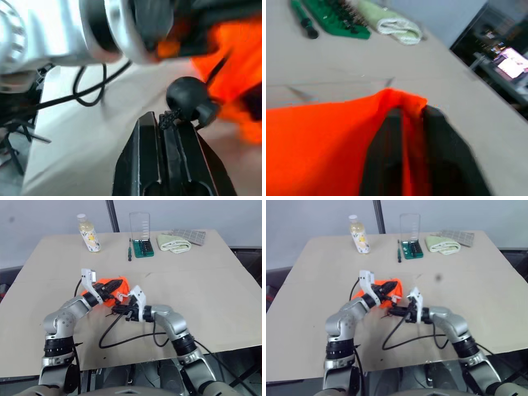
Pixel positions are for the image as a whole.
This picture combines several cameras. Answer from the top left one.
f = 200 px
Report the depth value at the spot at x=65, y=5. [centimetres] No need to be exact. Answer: 11 cm
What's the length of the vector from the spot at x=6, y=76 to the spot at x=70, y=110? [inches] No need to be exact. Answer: 6 in
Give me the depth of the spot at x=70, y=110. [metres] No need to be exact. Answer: 0.29 m
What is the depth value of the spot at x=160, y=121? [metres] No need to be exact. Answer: 0.08 m
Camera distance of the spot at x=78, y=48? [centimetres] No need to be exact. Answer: 12 cm
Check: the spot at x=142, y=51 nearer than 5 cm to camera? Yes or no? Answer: no
